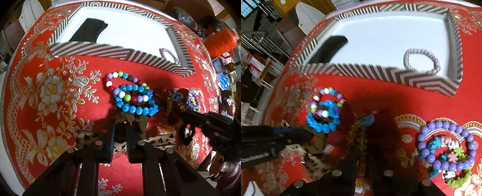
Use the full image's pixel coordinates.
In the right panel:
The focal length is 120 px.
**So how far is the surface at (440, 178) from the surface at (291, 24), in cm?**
around 122.8 centimetres

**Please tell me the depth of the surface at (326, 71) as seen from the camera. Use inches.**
around 9.1 inches

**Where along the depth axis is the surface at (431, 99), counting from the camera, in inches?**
around 5.5 inches

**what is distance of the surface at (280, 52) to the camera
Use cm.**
around 187.6 centimetres

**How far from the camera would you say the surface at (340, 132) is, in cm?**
around 15.1 centimetres

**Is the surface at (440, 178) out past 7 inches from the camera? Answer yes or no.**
no

